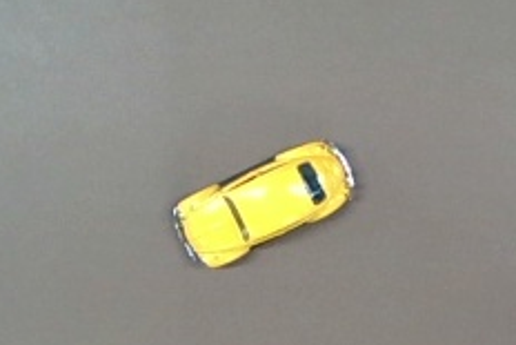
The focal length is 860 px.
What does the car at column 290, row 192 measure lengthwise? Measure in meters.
approximately 0.112 meters

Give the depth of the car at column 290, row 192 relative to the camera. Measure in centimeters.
approximately 51.3 centimeters

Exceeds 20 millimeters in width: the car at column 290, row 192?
yes

